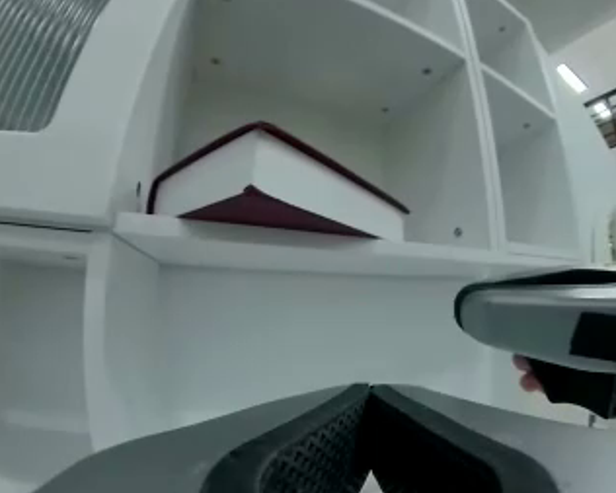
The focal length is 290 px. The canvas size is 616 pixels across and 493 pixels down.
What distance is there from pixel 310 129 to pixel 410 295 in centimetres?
37.2

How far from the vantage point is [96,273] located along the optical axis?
19.0 centimetres

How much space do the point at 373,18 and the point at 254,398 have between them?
22.52 inches

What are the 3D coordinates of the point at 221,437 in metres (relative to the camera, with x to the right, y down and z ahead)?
(-0.024, 0.050, 0.070)

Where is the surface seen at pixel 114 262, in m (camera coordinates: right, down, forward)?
(-0.144, 0.012, 0.205)

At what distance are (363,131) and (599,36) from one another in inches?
216.36

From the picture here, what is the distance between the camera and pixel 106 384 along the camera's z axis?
182mm

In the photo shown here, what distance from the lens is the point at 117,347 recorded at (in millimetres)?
215

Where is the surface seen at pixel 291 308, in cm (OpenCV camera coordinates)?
(-2.8, 10.0, 47.3)

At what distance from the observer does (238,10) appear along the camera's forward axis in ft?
1.082

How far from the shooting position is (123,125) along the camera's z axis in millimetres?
195

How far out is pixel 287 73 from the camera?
45.0 centimetres

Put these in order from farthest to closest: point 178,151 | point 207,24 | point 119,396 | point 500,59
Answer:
1. point 500,59
2. point 178,151
3. point 207,24
4. point 119,396

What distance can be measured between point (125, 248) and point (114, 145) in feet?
0.283

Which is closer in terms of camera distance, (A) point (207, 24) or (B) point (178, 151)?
(A) point (207, 24)

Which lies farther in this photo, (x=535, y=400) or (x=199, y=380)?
(x=535, y=400)

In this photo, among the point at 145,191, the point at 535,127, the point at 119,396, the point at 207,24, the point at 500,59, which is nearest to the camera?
the point at 119,396

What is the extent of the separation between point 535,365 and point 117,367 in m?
0.292

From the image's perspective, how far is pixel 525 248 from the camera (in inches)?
13.55

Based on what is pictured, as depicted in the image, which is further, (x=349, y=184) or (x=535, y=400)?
(x=535, y=400)

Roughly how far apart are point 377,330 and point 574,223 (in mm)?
439

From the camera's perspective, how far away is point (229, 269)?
1.474ft

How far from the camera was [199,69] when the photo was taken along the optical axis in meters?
0.441
